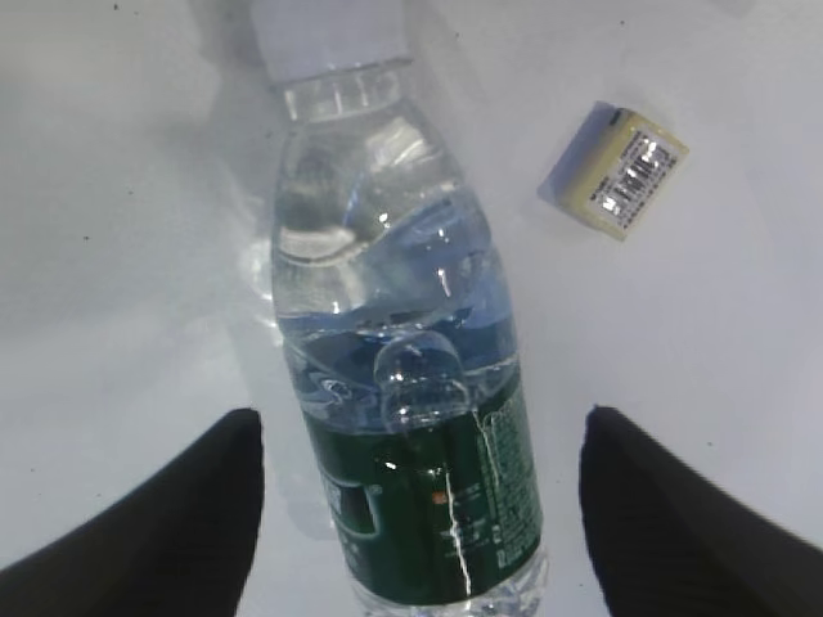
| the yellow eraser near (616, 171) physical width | 2.8 cm |
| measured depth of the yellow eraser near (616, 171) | 17.7 cm |
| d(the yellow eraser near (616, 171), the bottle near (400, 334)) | 8.2 cm |
